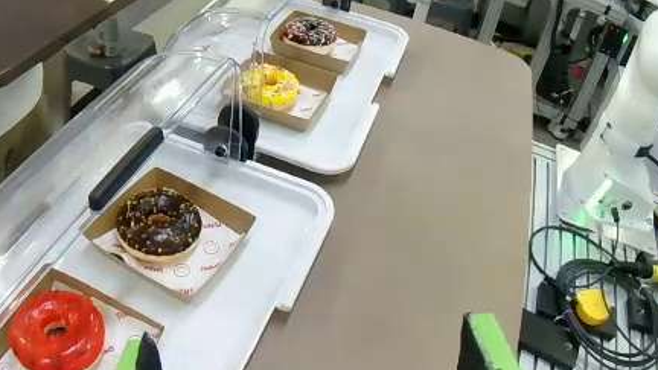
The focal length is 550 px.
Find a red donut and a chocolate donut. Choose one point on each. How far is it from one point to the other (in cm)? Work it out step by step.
Red donut: pixel (58, 326), depth ≈ 47.3 cm
Chocolate donut: pixel (160, 224), depth ≈ 58.0 cm
Difference across the image ≈ 11.8 cm
Depth difference = 58.0 - 47.3 = 10.7 cm
Total distance = √(difference across the image² + depth difference²) = √(11.8² + 10.7²) = 15.9 cm
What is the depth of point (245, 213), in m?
0.60
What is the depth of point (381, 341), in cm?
54.2
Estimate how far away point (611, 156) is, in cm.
85.1
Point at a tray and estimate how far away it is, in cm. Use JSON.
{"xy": [207, 343], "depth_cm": 51.2}
